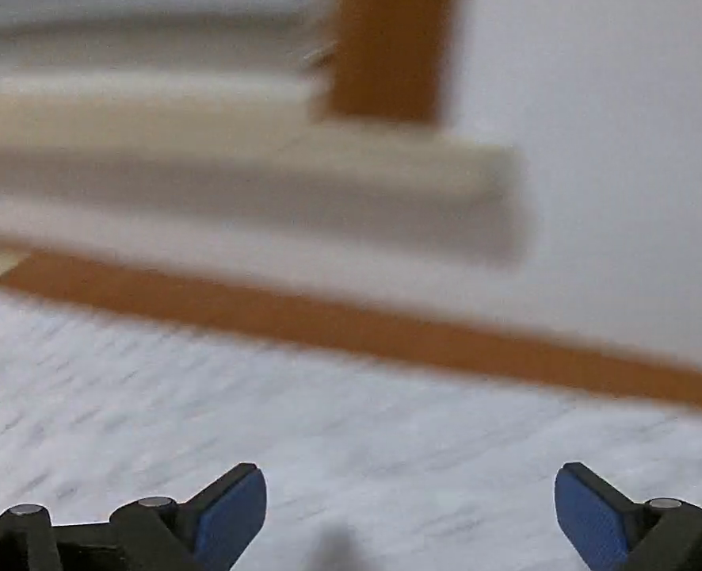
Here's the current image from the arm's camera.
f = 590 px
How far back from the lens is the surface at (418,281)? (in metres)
around 0.381 metres
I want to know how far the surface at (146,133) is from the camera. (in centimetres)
around 34.5 centimetres
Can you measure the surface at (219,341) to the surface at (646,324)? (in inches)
around 10.5 inches
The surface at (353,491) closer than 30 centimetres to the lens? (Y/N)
Y
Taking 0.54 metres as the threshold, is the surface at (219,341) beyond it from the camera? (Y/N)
N
